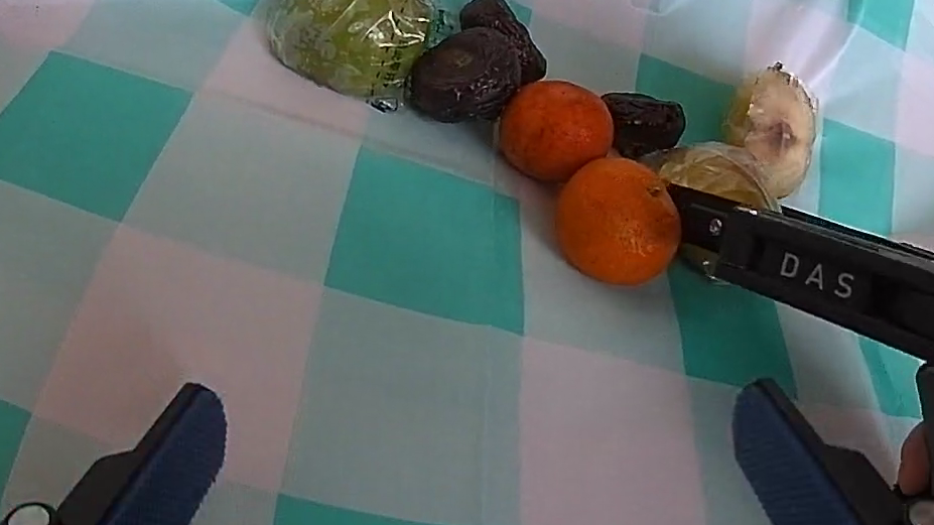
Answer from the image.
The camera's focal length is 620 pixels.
If detections are sorted by top-left-origin y in descending order, which comes first, the orange seen at (615, 210) or the plastic-wrapped green cabbage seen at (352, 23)?
Answer:
The orange.
A hand reaching in from which edge of the photo is less likely to knock the orange seen at (615, 210), right or left?
Answer:
Left.
Working right-to-left across the frame, which of the plastic-wrapped green cabbage and the orange seen at (615, 210) gets handled last, the orange seen at (615, 210) or the plastic-wrapped green cabbage?
Answer:
The plastic-wrapped green cabbage.
